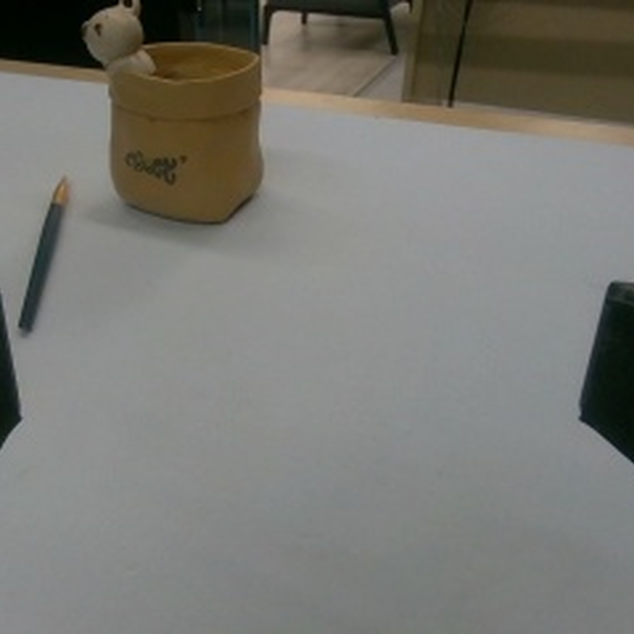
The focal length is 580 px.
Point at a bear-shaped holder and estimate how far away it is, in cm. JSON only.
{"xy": [186, 154], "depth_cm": 28.8}
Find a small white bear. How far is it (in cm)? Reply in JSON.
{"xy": [109, 33], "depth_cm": 27.0}
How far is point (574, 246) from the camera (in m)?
0.280
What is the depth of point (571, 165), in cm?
35.7
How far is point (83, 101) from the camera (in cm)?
48.9
